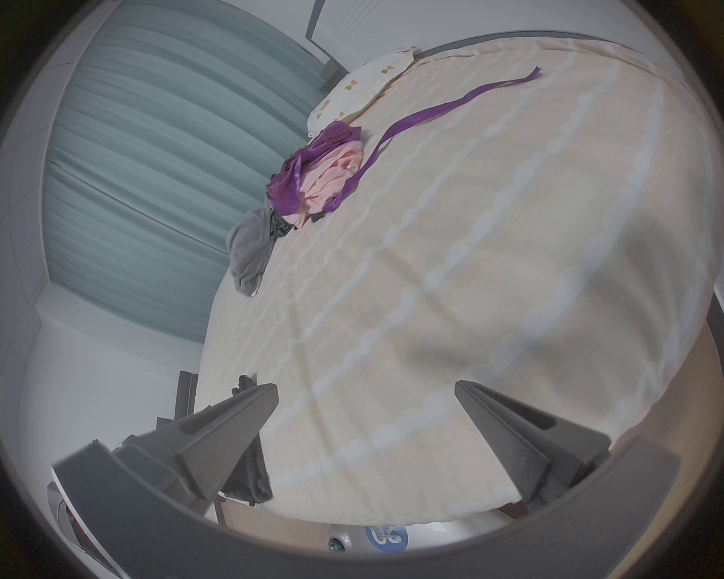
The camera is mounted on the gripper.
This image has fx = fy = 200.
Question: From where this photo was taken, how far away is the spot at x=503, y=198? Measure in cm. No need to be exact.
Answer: It's about 12 centimeters away.

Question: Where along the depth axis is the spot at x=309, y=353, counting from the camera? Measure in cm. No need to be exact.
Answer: 23 centimeters.

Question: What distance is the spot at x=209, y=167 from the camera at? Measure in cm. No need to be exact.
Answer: Its depth is about 107 centimeters.

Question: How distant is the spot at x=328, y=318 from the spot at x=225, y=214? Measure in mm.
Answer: I get 1710 millimeters.

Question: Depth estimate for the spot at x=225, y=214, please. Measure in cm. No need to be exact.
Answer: 136 centimeters, roughly.

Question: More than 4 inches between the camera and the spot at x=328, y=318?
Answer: yes

